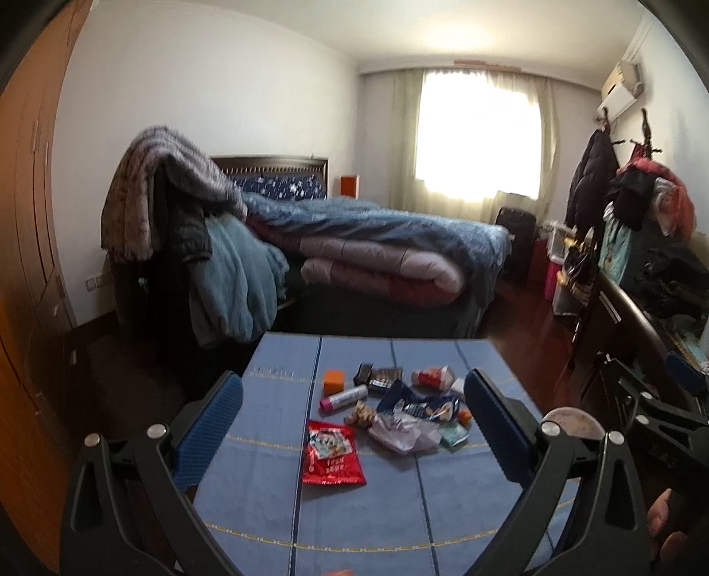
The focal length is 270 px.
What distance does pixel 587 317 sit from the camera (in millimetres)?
1151

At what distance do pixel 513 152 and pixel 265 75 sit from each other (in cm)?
274.7

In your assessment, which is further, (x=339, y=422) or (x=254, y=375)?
(x=254, y=375)

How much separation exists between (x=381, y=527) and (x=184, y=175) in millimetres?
798

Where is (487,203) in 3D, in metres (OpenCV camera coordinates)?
(1.524, -1.054, 2.776)

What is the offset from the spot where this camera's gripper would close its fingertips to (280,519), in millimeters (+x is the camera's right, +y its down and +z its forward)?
(-95, 249, 116)

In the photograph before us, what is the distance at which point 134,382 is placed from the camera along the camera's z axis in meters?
1.029

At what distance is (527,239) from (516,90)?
1.814 meters

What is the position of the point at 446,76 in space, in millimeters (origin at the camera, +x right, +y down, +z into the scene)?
(1113, -2669, 2410)

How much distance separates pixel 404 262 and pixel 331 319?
34.6 cm

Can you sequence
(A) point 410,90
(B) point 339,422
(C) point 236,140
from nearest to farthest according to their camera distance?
(B) point 339,422 < (C) point 236,140 < (A) point 410,90

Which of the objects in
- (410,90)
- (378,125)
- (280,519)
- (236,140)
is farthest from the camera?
(378,125)

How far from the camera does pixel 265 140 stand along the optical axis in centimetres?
222.8

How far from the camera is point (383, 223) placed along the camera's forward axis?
831 millimetres

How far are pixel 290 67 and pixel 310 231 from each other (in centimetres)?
249.0

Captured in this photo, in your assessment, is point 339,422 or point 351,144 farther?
point 351,144

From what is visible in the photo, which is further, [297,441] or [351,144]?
[351,144]

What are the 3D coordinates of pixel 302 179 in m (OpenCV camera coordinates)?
(-0.512, -1.111, 2.431)

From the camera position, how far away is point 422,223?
0.780 meters

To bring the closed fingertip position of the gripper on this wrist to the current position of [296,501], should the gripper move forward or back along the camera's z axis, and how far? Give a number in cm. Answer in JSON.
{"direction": "forward", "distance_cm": 14.5}

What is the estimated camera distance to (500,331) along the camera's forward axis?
1.666 metres

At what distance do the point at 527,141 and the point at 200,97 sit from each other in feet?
10.724

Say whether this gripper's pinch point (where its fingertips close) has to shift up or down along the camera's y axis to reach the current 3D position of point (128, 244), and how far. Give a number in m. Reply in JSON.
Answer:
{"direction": "up", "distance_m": 0.156}

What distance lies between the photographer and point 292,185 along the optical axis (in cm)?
223.7

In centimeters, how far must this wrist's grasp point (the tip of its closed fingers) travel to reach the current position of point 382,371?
39.5

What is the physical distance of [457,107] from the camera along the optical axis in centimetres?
251.8

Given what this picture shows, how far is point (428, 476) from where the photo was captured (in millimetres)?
316
